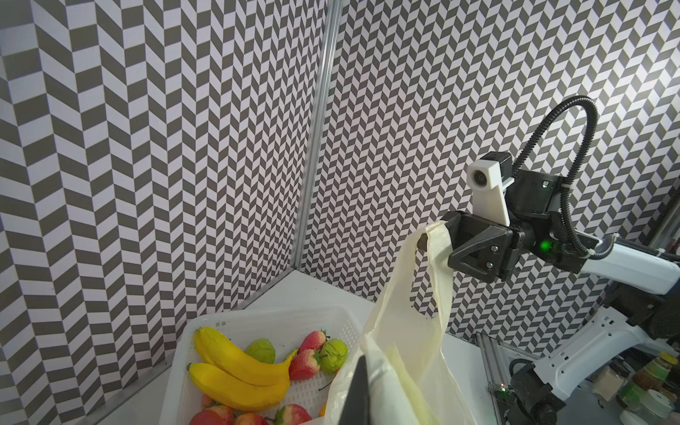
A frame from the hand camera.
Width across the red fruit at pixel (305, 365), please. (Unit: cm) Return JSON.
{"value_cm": 6.3}
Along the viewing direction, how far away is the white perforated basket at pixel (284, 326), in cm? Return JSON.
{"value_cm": 57.0}
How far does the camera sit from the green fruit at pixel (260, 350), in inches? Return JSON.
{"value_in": 19.0}
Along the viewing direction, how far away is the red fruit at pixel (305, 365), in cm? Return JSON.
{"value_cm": 49.6}
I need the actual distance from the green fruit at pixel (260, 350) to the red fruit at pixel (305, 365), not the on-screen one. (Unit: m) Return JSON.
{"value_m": 0.096}
